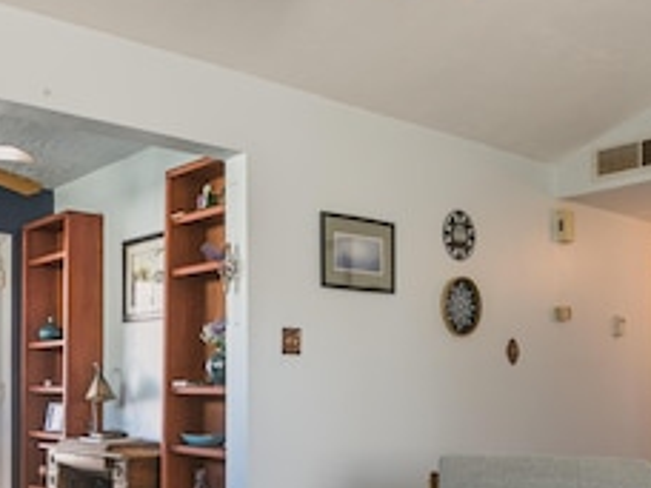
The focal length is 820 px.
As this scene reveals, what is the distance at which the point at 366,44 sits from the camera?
372 cm

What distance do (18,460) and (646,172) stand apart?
4.18 metres

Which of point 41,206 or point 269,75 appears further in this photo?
point 41,206

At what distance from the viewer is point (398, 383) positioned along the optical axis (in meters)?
4.15

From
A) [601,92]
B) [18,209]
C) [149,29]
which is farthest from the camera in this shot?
[18,209]

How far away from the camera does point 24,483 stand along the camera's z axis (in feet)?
16.9

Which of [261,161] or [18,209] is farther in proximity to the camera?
[18,209]

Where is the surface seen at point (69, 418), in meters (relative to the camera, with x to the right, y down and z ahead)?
(-1.64, 1.10, 4.94)

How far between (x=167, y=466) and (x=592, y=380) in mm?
2671

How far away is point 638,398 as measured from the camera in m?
5.54

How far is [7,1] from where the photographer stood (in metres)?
2.84

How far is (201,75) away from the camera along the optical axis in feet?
11.5

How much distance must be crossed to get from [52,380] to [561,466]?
11.6 feet

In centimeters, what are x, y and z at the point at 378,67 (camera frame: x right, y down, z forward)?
(19, -75, 390)

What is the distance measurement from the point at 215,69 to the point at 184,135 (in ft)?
1.13

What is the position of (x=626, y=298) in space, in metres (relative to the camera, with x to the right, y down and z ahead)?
(1.82, 0.39, 5.60)

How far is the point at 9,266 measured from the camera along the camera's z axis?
5427mm

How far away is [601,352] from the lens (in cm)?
534

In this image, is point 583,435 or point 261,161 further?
point 583,435

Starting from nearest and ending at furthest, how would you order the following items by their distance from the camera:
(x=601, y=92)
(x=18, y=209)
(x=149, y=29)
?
(x=149, y=29), (x=601, y=92), (x=18, y=209)

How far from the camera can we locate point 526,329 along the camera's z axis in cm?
490

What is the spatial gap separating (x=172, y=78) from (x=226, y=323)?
106 centimetres

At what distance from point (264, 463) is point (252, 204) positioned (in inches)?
44.6
